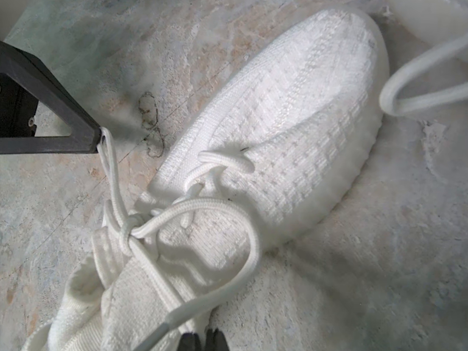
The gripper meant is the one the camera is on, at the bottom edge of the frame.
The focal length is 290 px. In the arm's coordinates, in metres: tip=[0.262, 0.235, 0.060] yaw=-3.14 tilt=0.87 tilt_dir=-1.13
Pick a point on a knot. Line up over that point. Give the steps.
Knot: at (131, 234)
Going straight down, the gripper lands at: (252, 323)
Error right in the picture ≈ -0.039 m
Error up in the picture ≈ 0.038 m
Picture right, in the arm's axes = (cos(yaw), sin(yaw)) = (cos(-3.14), sin(-3.14)) = (-1.000, -0.002)
Picture up, in the arm's axes = (-sin(yaw), cos(yaw)) = (0.002, -1.000)
Move = error right × picture right + error up × picture up = -0.039 × (-1.000, -0.002) + 0.038 × (0.002, -1.000) = (0.039, -0.038) m
Target = tip + move = (0.262, 0.235) + (0.039, -0.038) = (0.301, 0.197) m
Length of the move = √(0.039² + (-0.038)²) = 0.054 m
Already lined up (within 0.02 m)? 0.054 ≥ 0.02, so no
